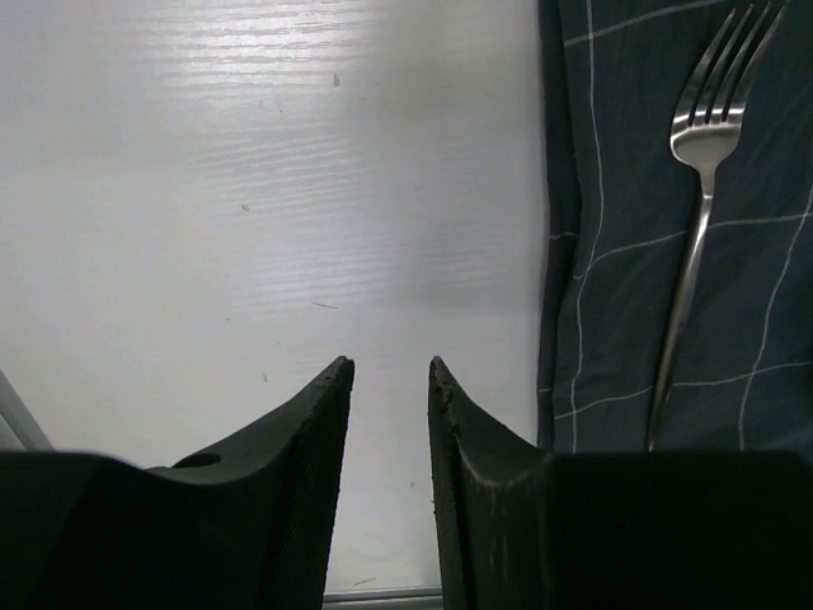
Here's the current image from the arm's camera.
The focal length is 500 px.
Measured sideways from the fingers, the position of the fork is 11.9 cm to the right.
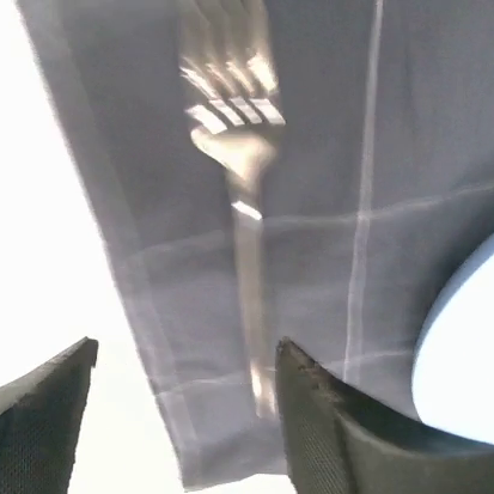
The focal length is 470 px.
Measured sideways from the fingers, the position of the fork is 1.2 cm to the right.
